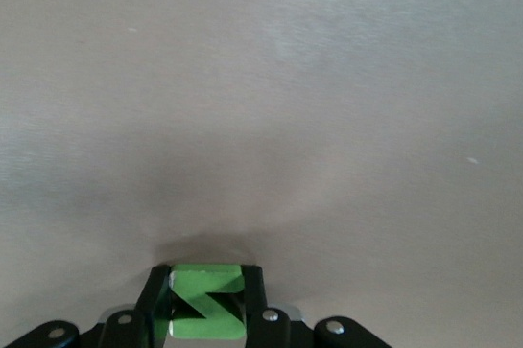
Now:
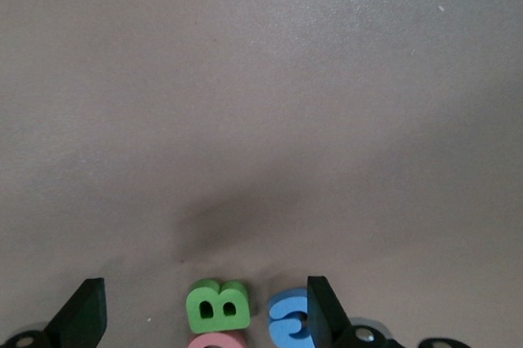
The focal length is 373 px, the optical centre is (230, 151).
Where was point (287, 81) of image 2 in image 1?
[296, 219]
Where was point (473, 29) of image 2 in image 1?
[504, 185]
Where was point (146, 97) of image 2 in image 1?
[131, 217]
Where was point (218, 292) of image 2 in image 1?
out of view
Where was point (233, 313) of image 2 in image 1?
out of view
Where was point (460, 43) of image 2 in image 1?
[489, 198]
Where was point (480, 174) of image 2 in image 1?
[493, 337]
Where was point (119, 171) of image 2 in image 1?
[90, 296]
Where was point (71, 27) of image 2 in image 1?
[50, 127]
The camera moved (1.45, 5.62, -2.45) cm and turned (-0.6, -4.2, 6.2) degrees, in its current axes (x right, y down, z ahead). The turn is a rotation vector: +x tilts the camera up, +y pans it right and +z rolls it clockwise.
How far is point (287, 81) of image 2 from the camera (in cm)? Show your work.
In image 1: (296, 219)
Lens distortion: small
With the camera's turn undone = (296, 219) rotated by (0.6, 4.2, -6.2) degrees = (331, 207)
Disparity in y = 207 - 81 = 126 px
Pixels from centre = 207 - 151 = 56 px
Depth = (focal length * move down - pixels from centre * move ahead) / disparity = (373 * 5.62 - 56 * (-2.45)) / 126 = (2096.26 - (-137.2)) / 126 = 2233.46 / 126 = 17.7 cm
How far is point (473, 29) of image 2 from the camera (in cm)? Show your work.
In image 1: (504, 185)
Lens distortion: small
With the camera's turn undone = (504, 185) rotated by (0.6, 4.2, -6.2) degrees = (550, 150)
Disparity in y = 150 - 29 = 121 px
Pixels from centre = 150 - 151 = -1 px
Depth = (focal length * move down - pixels from centre * move ahead) / disparity = (373 * 5.62 - (-1) * (-2.45)) / 121 = (2096.26 - 2.45) / 121 = 2093.81 / 121 = 17.3 cm
